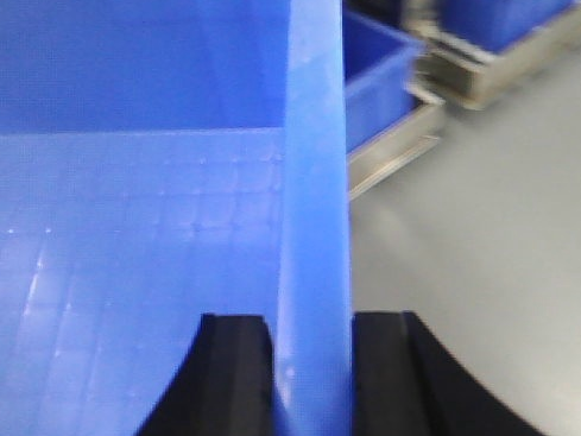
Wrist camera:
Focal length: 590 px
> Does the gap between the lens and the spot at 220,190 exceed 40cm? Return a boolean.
False
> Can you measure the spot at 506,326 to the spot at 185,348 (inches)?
33
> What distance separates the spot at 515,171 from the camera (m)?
1.08
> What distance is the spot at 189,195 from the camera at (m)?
0.32
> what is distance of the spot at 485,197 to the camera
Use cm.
106
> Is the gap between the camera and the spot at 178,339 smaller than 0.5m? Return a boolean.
True
